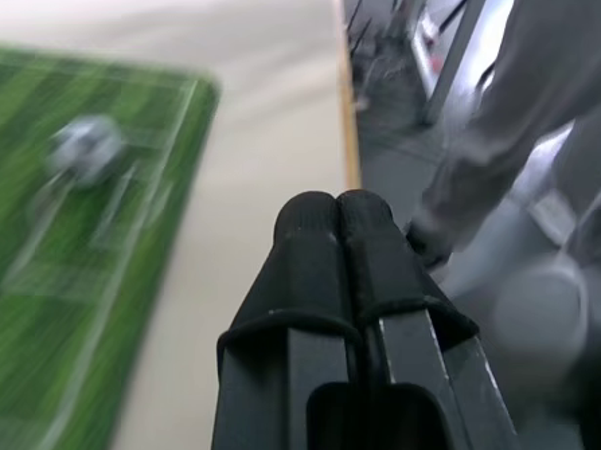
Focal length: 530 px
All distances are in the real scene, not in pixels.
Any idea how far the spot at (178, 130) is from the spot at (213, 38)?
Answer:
The distance is about 3.8 inches.
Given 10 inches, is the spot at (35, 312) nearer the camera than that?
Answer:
Yes.
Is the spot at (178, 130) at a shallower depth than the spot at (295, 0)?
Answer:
Yes.
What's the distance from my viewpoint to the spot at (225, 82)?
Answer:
It's 10.0 inches away.
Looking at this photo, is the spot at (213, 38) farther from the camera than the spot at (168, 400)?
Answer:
Yes.
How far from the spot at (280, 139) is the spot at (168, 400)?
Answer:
roughly 4.9 inches
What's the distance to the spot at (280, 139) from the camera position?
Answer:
Looks like 8.8 inches.
